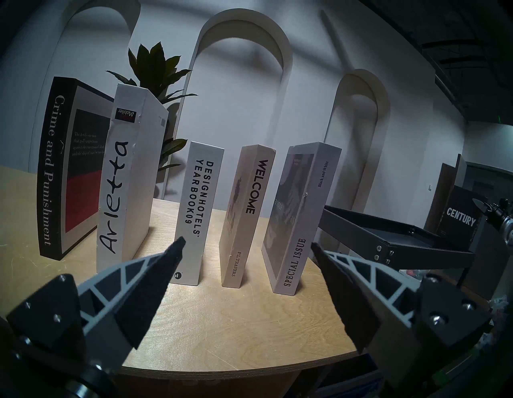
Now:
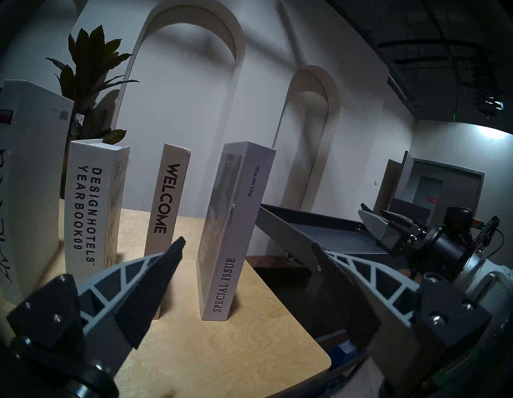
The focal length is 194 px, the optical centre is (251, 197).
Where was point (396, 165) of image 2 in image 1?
[450, 169]
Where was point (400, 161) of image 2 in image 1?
[454, 165]
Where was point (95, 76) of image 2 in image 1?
[158, 90]
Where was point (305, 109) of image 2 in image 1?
[353, 112]
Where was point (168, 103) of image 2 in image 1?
[222, 114]
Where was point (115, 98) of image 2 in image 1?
[176, 110]
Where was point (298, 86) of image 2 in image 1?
[346, 91]
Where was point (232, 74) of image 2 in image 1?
[281, 83]
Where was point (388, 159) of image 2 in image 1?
[441, 163]
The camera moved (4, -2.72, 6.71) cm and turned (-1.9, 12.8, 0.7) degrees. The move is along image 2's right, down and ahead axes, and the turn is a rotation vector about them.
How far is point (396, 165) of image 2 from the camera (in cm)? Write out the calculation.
Match in image 1: (450, 169)
Lens distortion: too large to triangulate
Depth: about 338.9 cm
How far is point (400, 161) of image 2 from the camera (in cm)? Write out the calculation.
Match in image 1: (454, 165)
Lens distortion: too large to triangulate
Depth: about 349.9 cm
